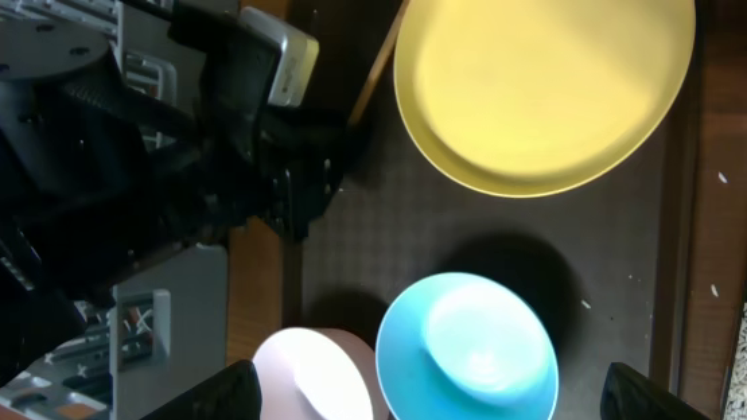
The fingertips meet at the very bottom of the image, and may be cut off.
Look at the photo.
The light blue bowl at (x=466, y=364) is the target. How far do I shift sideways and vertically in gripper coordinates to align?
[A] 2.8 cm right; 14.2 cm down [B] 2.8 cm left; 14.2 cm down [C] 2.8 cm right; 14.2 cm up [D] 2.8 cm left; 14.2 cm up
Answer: [A]
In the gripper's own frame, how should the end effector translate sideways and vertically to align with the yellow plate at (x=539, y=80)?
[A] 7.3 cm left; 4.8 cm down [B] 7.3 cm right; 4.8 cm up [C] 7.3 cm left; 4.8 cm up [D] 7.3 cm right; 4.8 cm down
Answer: [B]
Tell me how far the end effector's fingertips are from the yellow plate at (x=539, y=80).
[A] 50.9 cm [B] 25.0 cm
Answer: [B]
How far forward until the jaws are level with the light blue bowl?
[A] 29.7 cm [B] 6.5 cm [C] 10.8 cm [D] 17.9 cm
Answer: [D]
